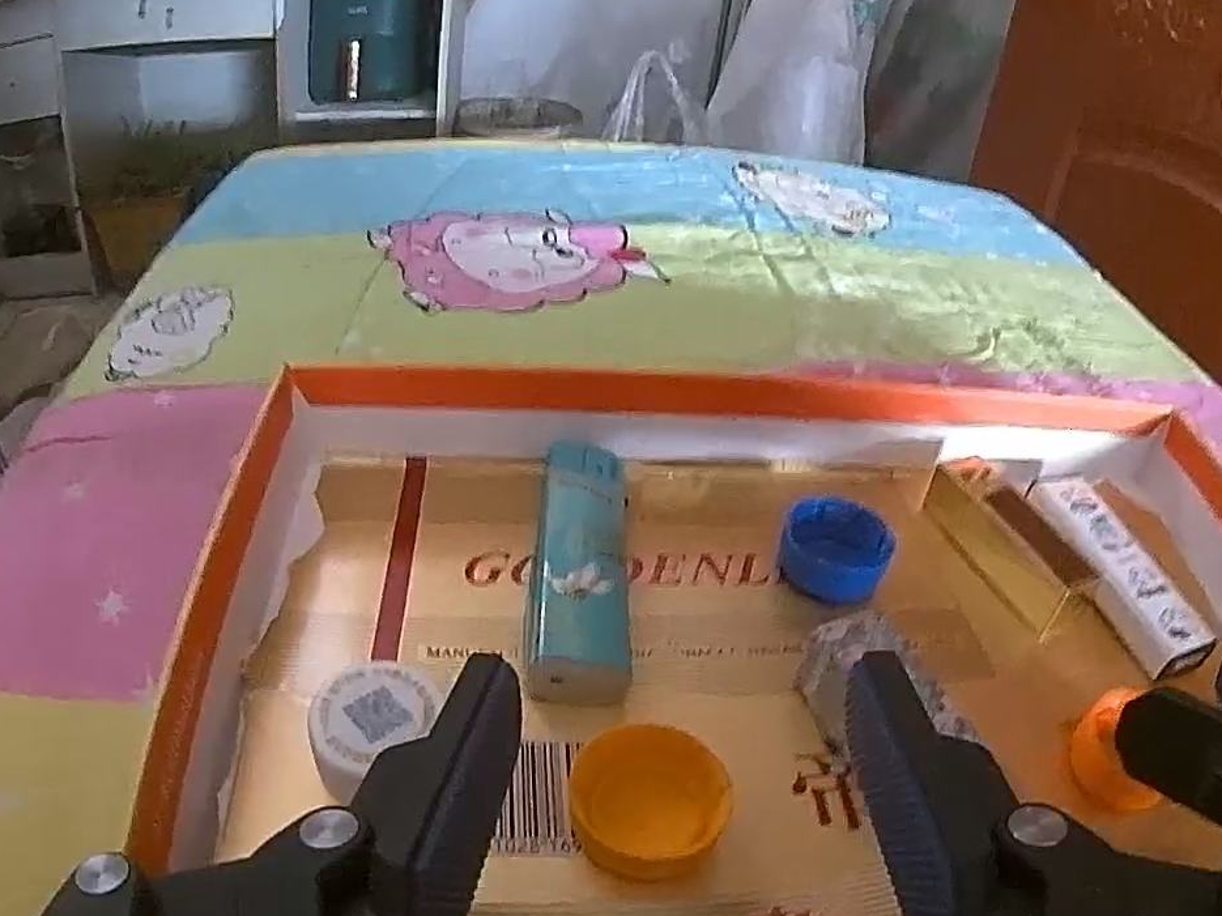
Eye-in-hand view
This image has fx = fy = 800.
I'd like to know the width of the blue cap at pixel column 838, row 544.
1.1 in
